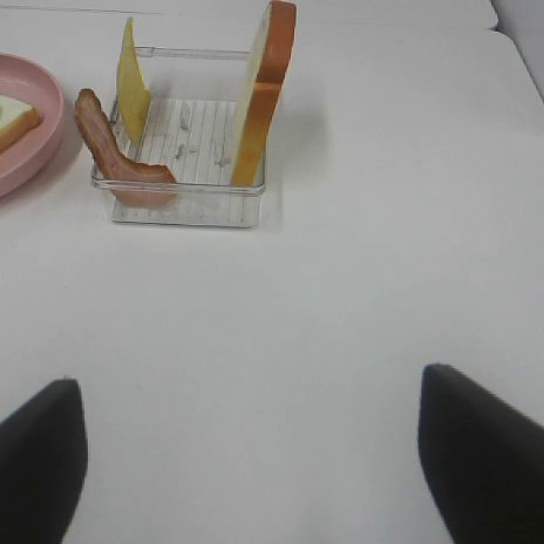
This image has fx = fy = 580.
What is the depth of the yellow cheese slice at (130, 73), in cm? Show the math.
Real span ≈ 9.5 cm
Edges: (125, 28), (139, 139)
Span in the image = √((139 - 125)² + (139 - 28)²) = 112 px
Depth = focal length × real span / span in the image = 580 × 9.5 / 112 = 49.2 cm
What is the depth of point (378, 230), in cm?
47.7
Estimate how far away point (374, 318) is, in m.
0.42
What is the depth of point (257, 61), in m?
0.43
